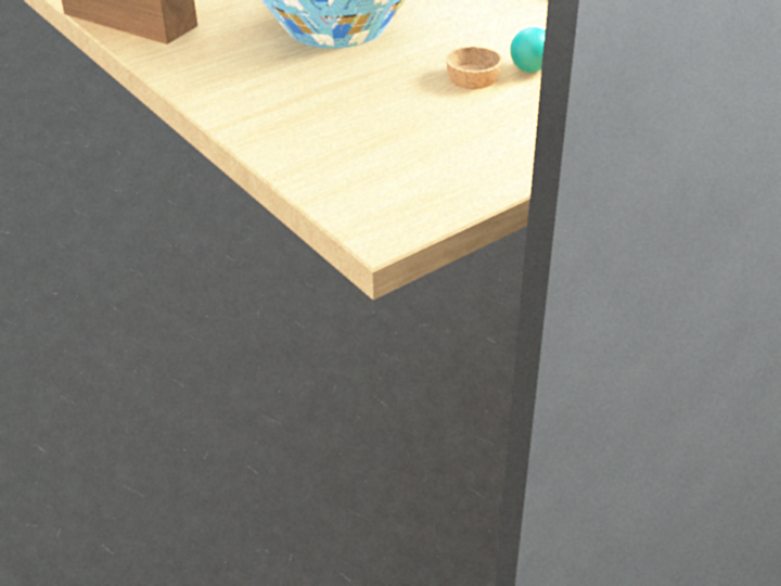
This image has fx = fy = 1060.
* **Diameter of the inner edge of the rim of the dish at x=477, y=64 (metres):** 0.05
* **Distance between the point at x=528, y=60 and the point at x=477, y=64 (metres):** 0.05
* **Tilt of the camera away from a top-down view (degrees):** 51
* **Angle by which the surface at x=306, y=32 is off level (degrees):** 56
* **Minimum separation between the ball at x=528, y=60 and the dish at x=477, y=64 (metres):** 0.01
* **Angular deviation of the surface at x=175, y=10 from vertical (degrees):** 0
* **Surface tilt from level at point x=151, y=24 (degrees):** 90
